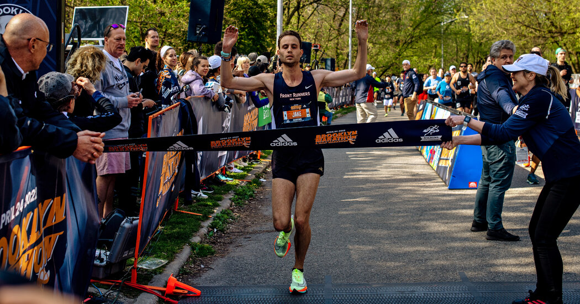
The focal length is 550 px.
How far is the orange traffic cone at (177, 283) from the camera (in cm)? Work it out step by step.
Edge pixels: (168, 277), (200, 295)
Physical size ≈ 29.6 cm
Size in pixels = √((200 − 168)² + (295 − 277)²) = 37 px
Distance from the camera = focal length × physical size / size in pixels = 550 × 29.6 / 37 = 440.0 cm
